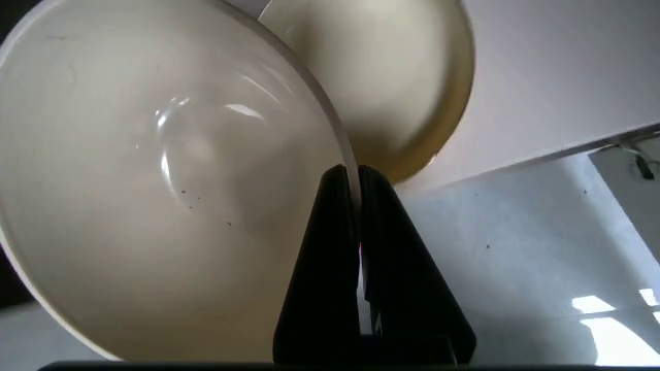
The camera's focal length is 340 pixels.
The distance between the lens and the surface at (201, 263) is 183 millimetres.
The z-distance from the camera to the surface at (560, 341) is 537 millimetres.
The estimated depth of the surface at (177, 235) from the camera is 186 millimetres.
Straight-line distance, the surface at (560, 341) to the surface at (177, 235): 614 millimetres.
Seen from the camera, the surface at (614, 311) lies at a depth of 511 millimetres.
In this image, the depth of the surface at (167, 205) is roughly 187 millimetres.
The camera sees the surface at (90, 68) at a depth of 148 millimetres.
